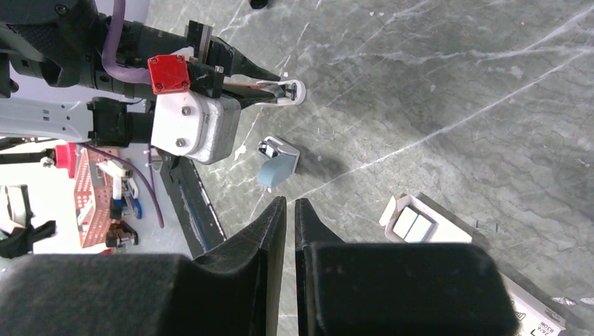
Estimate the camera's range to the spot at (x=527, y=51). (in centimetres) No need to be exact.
~19 centimetres.
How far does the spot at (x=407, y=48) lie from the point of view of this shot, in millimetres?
~250 millimetres.
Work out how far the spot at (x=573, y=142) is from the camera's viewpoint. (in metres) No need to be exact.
~0.18 metres.
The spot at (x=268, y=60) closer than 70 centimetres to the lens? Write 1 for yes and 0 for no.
1
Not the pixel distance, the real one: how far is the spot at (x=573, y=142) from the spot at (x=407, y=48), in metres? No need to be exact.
~0.13 metres.
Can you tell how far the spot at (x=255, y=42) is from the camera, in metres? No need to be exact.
~0.40 metres.
